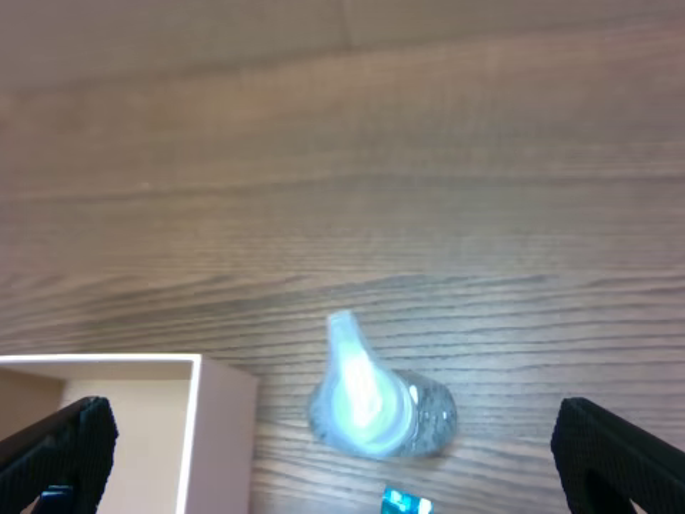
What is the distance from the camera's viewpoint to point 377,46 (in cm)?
47.9

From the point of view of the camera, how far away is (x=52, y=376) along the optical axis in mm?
366

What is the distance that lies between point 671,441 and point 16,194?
0.642 metres

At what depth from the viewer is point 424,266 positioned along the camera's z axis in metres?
0.385

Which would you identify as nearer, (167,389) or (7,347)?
(167,389)

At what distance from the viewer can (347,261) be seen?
39.9 centimetres

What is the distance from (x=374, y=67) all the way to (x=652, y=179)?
0.890 ft

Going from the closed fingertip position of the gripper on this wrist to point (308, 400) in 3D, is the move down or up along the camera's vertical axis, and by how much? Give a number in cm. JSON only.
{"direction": "down", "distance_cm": 7.7}

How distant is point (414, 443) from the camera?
0.239 m

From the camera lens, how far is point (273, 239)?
1.381ft

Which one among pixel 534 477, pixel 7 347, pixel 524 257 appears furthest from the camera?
pixel 7 347

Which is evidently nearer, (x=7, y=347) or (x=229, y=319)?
(x=229, y=319)

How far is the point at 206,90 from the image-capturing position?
1.664ft

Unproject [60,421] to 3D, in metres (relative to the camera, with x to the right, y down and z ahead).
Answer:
(-0.049, 0.029, 0.078)

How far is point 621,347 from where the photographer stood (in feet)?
1.098

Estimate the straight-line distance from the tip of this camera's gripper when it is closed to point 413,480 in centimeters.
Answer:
26.8

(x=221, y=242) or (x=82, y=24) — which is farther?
(x=82, y=24)

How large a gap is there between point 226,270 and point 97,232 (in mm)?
155

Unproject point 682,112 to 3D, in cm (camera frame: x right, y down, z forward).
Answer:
(28.5, -12.1, 39.3)

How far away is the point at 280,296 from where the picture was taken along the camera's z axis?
39.8 centimetres

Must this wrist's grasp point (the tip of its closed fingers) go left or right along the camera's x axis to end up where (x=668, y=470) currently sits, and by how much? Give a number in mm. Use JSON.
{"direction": "right", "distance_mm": 49}

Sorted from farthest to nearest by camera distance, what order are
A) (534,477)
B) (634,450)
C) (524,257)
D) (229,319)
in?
(229,319)
(524,257)
(534,477)
(634,450)

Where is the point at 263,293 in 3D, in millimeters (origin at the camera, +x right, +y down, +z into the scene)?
(-69, 32, 402)

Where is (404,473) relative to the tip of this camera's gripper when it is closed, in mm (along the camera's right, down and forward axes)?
(47, 119, 234)

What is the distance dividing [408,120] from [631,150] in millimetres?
189

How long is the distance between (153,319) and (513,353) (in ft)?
0.999

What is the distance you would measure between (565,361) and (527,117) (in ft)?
0.710
